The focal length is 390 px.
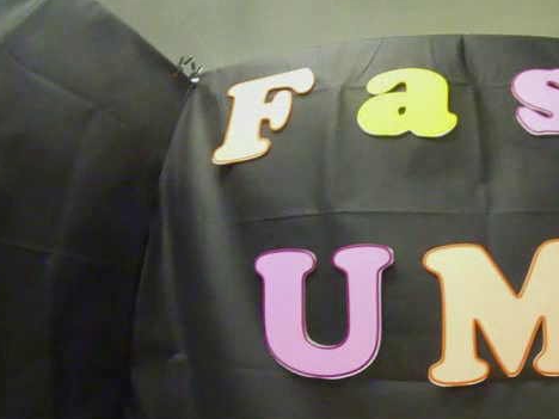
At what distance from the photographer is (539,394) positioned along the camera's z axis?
465 millimetres

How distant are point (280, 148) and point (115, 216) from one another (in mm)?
442

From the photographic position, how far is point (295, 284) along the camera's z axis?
757 millimetres

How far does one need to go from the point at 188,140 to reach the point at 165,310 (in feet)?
1.772

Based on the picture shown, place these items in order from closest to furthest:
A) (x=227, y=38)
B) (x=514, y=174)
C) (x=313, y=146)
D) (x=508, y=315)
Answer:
1. (x=508, y=315)
2. (x=514, y=174)
3. (x=313, y=146)
4. (x=227, y=38)

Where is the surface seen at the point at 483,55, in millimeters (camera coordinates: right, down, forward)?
(473, -474, 791)

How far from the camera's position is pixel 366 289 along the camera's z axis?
0.686 meters

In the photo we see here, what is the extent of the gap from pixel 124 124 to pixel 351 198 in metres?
0.612

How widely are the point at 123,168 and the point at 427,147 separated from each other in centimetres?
72.1

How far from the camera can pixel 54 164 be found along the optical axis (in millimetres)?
689

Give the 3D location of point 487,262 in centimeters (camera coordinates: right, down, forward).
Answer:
(37.6, 10.0, 60.4)

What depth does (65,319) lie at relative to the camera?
681 millimetres

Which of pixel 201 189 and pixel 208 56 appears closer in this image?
pixel 201 189

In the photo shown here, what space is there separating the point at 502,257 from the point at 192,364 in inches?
28.70

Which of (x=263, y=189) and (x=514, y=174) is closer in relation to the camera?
(x=514, y=174)

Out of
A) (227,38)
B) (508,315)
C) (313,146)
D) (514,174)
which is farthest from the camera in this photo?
(227,38)

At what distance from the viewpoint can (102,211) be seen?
0.827 meters

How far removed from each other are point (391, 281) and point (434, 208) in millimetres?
186

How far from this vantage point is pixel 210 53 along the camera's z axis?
1.264 meters

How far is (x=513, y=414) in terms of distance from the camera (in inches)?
18.65

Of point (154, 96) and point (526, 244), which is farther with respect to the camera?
point (154, 96)

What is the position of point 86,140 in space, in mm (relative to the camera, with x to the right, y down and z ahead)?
(-447, -196, 778)

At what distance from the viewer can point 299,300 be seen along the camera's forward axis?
2.428 feet
